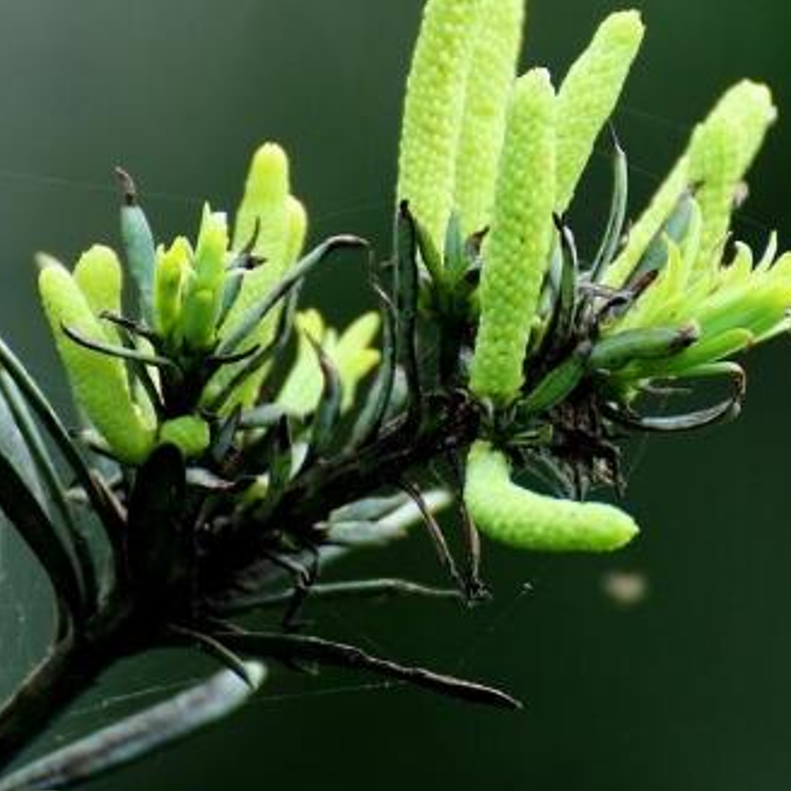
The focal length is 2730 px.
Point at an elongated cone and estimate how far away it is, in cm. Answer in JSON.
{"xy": [517, 242], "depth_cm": 24.4}
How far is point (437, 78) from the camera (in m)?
0.26
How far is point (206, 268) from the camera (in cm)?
26.4
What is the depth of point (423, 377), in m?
0.27
